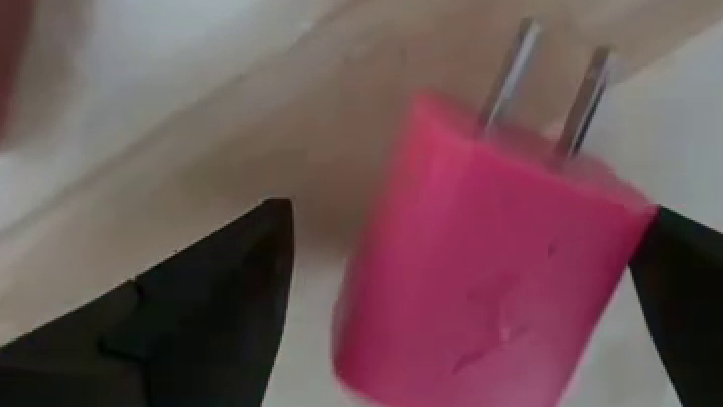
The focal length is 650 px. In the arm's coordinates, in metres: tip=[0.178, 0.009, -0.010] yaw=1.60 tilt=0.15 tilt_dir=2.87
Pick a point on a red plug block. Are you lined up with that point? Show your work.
Red plug block: pixel (486, 264)
Going straight down, the gripper lands at: (467, 229)
Gap right in the picture ≈ -0.001 m
Gap up in the picture ≈ 0.004 m
Picture right, in the arm's axes = (cos(yaw), sin(yaw)) = (cos(1.60), sin(1.60)) = (-0.029, 1.000)
Picture up, in the arm's axes = (-sin(yaw), cos(yaw)) = (-1.000, -0.029)
Move = gap right × picture right + gap up × picture up = -0.001 × (-0.029, 1.000) + 0.004 × (-1.000, -0.029) = (-0.004, -0.001) m
New position = tip + move = (0.178, 0.009) + (-0.004, -0.001) = (0.174, 0.008) m
Length of the move = √((-0.004)² + (-0.001)²) = 0.004 m
Lined up (within 0.02 m)? 0.004 < 0.02, so yes
